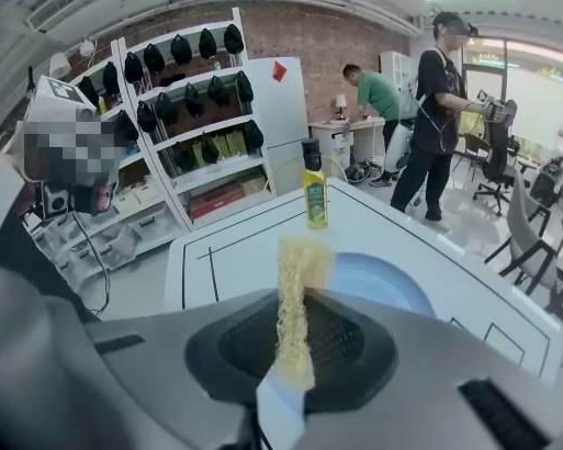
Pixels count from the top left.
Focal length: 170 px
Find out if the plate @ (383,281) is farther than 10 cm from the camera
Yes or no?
yes

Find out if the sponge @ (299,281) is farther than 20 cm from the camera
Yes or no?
no

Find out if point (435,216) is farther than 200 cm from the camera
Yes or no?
no

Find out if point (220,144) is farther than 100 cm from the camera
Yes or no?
yes

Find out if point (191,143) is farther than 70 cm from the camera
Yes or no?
yes

